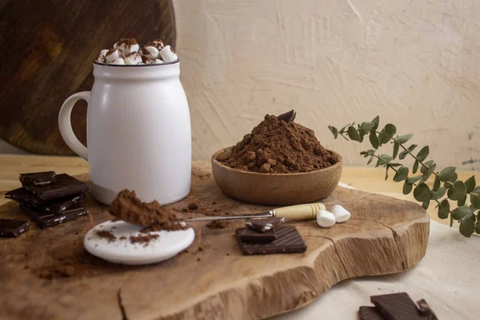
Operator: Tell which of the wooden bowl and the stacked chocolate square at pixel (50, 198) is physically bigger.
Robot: The wooden bowl.
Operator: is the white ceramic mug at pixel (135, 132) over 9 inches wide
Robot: No.
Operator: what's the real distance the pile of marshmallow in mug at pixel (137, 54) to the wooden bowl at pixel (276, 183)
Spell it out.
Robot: Six inches.
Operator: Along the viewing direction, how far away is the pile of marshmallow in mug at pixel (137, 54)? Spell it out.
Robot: Twenty-eight inches.
